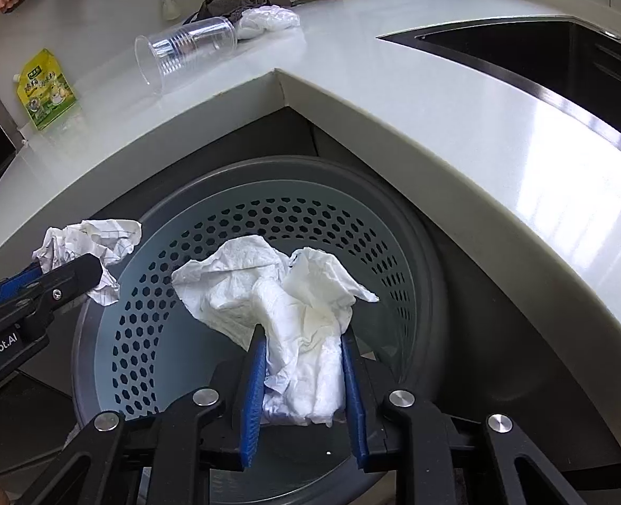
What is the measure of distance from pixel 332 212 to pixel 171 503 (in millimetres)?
240

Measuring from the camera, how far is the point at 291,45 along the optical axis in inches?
10.77

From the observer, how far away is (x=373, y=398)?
0.080 metres

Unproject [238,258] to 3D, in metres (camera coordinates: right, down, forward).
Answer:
(-0.032, 0.002, 0.140)

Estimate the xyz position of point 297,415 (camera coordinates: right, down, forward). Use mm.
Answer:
(-4, 55, 100)

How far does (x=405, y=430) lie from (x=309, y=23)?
1.416ft

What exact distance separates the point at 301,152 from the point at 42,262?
24.9 cm

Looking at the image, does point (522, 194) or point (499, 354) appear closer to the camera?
point (522, 194)

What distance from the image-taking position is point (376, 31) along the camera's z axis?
0.845 feet

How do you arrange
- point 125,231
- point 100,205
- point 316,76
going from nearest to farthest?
1. point 125,231
2. point 316,76
3. point 100,205

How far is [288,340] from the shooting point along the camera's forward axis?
111 mm

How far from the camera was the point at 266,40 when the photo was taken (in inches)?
12.46

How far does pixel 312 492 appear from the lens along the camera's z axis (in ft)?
0.362

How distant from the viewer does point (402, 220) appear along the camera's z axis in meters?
0.185

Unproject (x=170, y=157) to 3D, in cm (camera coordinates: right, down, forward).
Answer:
(-11.5, -7.9, 24.4)

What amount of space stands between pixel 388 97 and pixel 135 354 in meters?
0.283

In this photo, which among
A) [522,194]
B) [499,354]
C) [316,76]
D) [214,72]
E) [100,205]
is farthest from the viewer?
[214,72]

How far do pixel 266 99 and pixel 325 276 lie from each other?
0.196 metres

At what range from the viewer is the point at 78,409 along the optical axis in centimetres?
15.8

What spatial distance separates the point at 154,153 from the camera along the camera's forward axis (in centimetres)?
23.4

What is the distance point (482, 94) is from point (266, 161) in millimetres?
172

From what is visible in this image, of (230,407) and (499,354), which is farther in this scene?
(499,354)

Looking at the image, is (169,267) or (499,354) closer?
(499,354)
